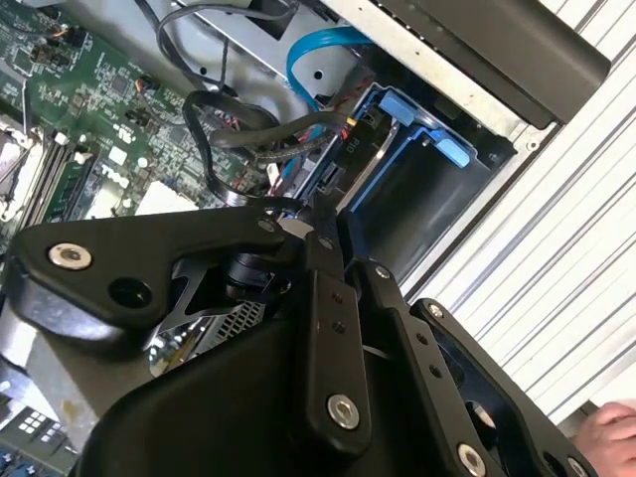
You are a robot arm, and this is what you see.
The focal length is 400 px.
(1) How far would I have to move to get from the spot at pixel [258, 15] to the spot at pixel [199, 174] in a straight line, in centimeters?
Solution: about 15.3 centimeters
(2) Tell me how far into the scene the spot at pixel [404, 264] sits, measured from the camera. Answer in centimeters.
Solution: about 21.3 centimeters
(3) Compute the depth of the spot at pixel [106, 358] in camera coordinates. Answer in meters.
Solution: about 0.069 meters
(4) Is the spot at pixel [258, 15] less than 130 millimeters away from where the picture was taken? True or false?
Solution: false
